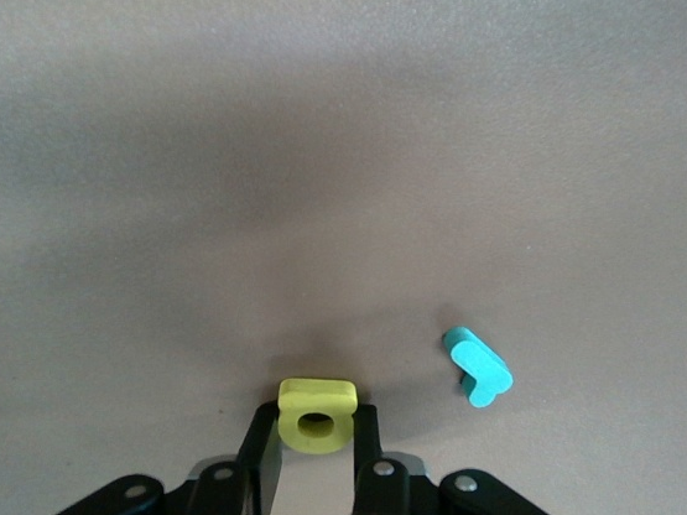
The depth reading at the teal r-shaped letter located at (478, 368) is 145 millimetres.
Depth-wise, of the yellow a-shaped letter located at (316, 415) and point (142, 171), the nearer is point (142, 171).
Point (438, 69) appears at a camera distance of 116 millimetres.
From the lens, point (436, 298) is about 142 millimetres away.
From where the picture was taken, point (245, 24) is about 109 millimetres away.
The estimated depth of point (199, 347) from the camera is 144 millimetres.
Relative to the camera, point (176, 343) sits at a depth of 143 millimetres.
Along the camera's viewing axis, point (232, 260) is 133 millimetres out.
